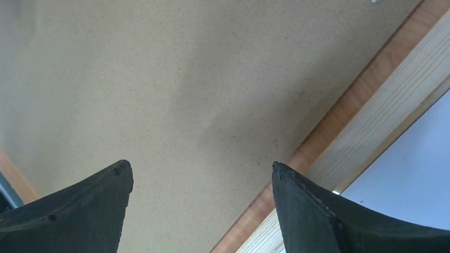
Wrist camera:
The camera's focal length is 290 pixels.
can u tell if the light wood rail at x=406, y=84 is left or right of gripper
right
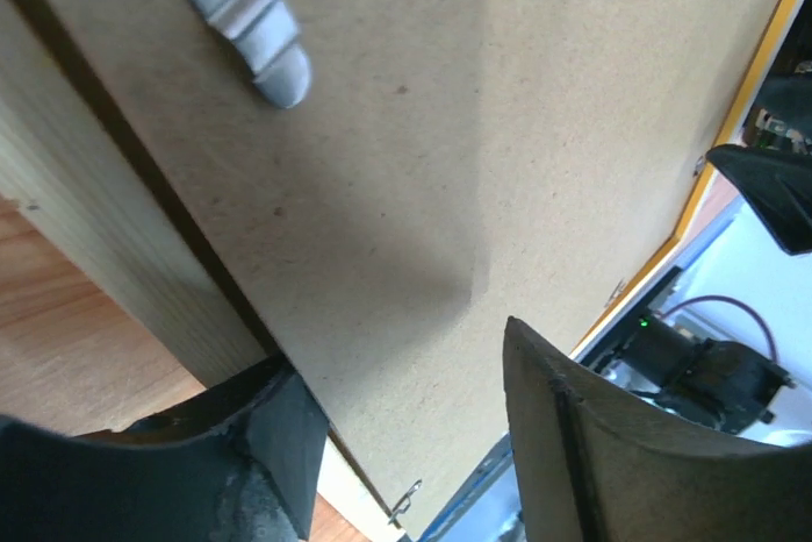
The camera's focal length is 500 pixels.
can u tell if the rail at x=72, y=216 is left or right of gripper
left
